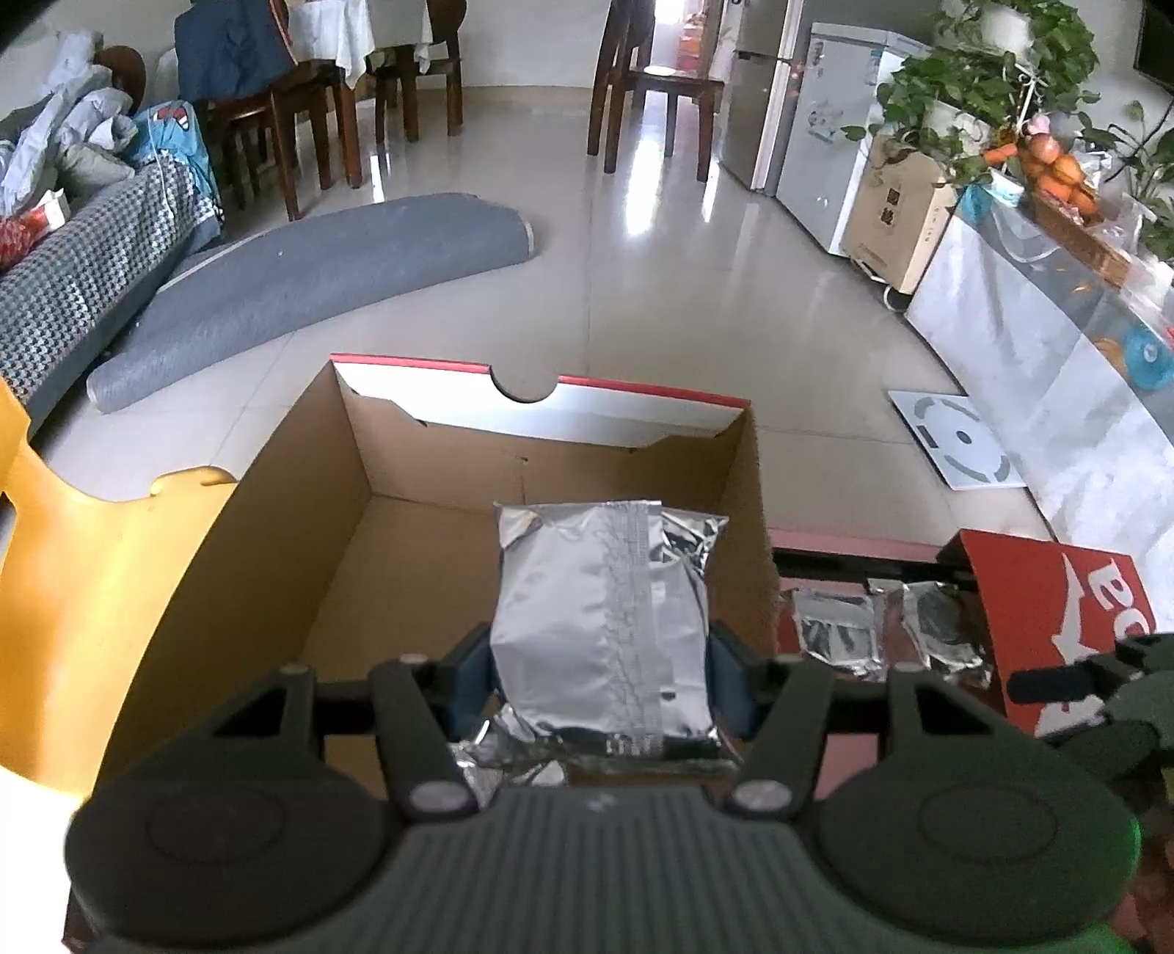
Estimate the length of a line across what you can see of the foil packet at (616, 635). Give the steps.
Actual size ≈ 5.4 cm
Edge pixels: (490, 634), (706, 636)
Apparent size = √((706 − 490)² + (636 − 634)²) = 216 px
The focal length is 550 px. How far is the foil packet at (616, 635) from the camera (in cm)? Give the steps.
Depth = focal length × actual size / apparent size = 550 × 5.4 / 216 = 13.8 cm
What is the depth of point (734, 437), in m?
0.281
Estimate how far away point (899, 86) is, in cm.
86.1
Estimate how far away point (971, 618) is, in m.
0.303
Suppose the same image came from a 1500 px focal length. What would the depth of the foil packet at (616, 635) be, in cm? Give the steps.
Depth = focal length × actual size / apparent size = 1500 × 5.4 / 216 = 37.5 cm
